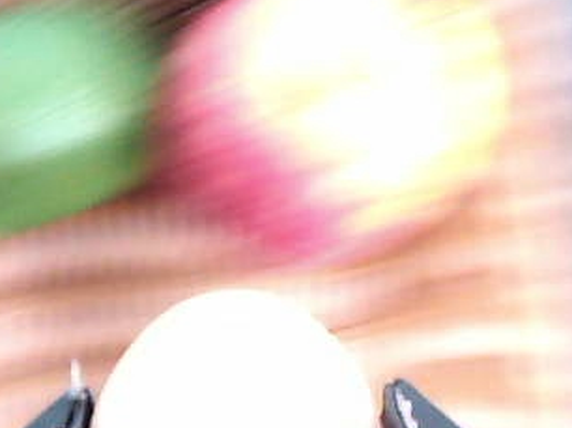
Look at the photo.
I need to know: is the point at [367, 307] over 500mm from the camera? No
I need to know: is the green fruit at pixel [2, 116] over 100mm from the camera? Yes
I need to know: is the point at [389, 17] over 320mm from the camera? No
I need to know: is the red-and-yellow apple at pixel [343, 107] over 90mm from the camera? Yes
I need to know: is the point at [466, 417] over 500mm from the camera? No
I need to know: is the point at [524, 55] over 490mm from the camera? No
